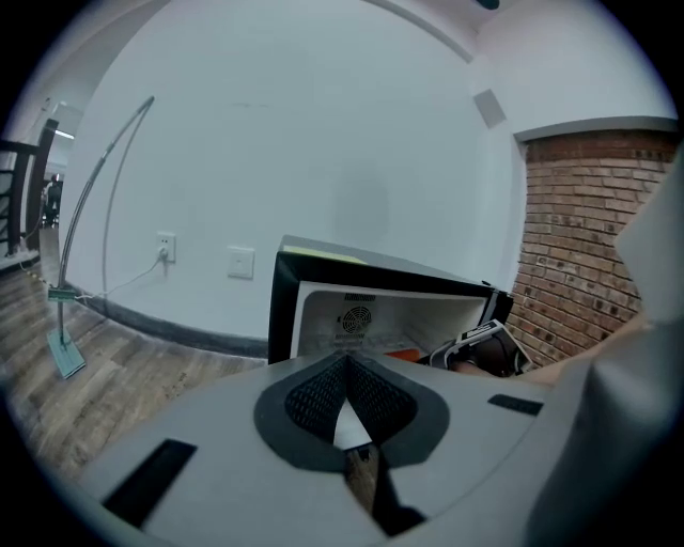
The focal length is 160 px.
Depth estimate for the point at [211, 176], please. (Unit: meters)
0.378 metres

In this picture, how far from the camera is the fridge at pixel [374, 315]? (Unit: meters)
0.433 metres

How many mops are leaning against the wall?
There is one mop.

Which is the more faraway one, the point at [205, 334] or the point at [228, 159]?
the point at [205, 334]

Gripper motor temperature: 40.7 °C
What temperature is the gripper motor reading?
40.7 °C

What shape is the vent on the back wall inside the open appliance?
Round

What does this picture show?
A wide-angle view of a room with a pale wall, a mop leaning on it, an open box-like appliance and a section of exposed brick.

